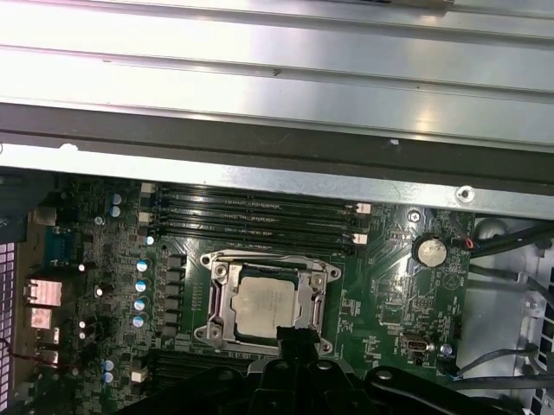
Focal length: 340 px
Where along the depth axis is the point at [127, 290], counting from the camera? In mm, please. about 259 millimeters
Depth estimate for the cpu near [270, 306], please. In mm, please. about 247 millimeters
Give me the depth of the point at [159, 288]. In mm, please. about 257 millimeters
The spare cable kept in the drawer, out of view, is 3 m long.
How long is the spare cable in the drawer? 3 m
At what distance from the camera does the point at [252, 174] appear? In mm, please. about 100 millimeters
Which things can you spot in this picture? I can see a green circuit board with a processor in its socket, memory slots, a coin battery, black cables, metal panels and part of a dark gripper.
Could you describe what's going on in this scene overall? The camera is looking down at the inside of a computer, where a green motherboard sits in a metal case. Ridged, shiny metal fills the top of the view, and a dark gripper reaches in from the bottom edge near the processor.
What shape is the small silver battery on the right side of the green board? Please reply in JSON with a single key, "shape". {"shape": "round"}
